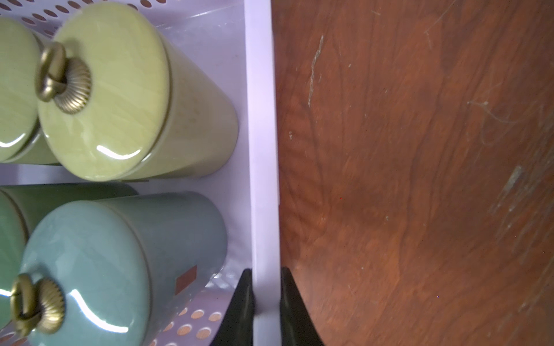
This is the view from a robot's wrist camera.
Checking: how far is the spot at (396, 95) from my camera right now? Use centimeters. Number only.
13.4
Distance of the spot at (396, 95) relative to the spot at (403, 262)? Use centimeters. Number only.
10.7
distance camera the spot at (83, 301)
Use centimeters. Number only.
8.4
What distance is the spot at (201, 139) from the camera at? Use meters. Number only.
0.115
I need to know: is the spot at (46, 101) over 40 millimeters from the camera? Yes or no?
yes
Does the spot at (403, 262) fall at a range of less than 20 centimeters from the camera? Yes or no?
yes
